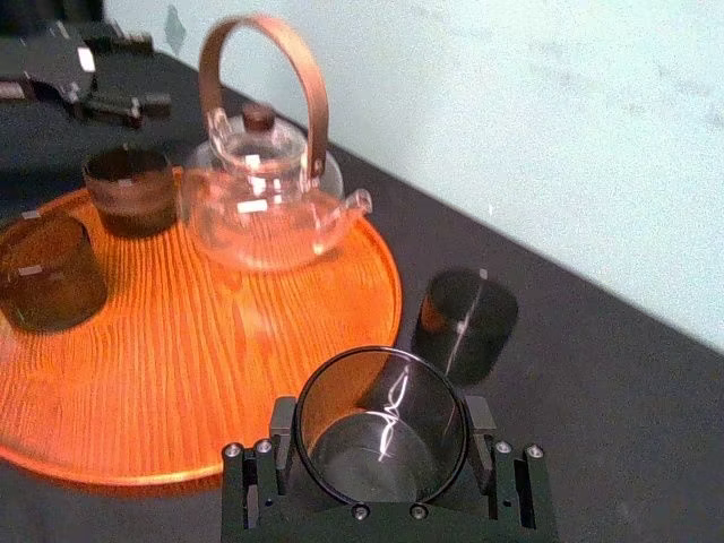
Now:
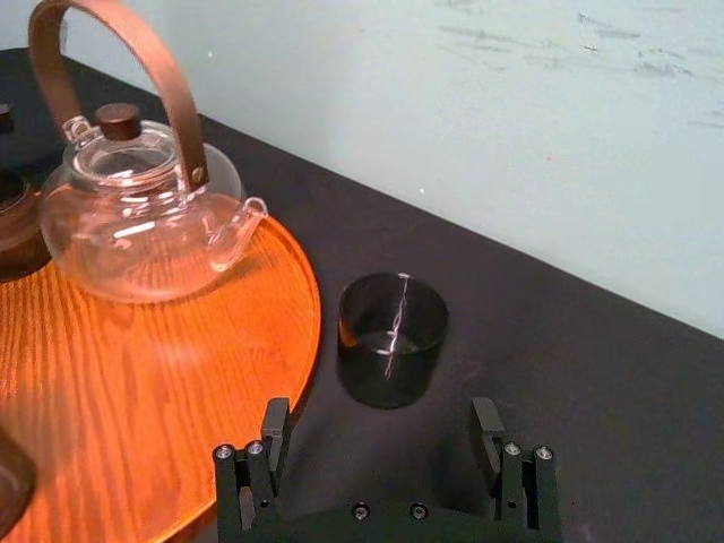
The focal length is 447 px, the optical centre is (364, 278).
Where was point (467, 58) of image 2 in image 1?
[552, 96]
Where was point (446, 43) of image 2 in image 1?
[534, 82]
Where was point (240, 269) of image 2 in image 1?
[330, 256]
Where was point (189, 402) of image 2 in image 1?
[288, 355]
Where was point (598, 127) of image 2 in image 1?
[666, 167]
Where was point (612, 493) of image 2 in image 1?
[650, 484]
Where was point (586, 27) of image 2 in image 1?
[665, 80]
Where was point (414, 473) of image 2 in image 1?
hidden
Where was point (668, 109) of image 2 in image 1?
out of view
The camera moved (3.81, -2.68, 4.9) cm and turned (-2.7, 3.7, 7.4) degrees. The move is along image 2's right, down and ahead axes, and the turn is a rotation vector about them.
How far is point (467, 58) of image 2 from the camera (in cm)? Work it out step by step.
In image 1: (552, 96)
Lens distortion: small
With the camera's turn undone = (552, 96) rotated by (2.7, -3.7, -7.4) degrees = (497, 55)
Shift in x = 497 - 467 = 30 px
Pixels from centre = 497 - 364 = 133 px
Depth = (focal length * move right - pixels from centre * move ahead) / shift = (447 * 3.81 - 133 * 4.9) / 30 = (1703.07 - 651.7) / 30 = 1051.37 / 30 = 35.0 cm
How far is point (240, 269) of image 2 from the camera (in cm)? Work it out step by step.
In image 1: (330, 256)
Lens distortion: small
With the camera's turn undone = (330, 256) rotated by (2.7, -3.7, -7.4) degrees = (297, 241)
Shift in x = 297 - 240 = 57 px
Pixels from centre = 297 - 364 = -67 px
Depth = (focal length * move right - pixels from centre * move ahead) / shift = (447 * 3.81 - (-67) * 4.9) / 57 = (1703.07 - (-328.3)) / 57 = 2031.37 / 57 = 35.6 cm
